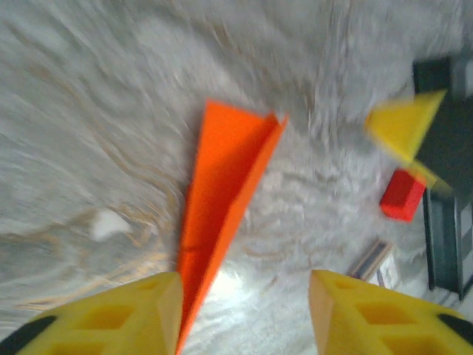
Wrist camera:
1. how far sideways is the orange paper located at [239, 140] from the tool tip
0.4cm to the left.
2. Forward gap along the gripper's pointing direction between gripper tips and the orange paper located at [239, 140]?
14.0cm.
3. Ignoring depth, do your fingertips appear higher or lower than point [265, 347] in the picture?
Higher.
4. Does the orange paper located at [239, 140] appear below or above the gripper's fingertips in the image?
Above.
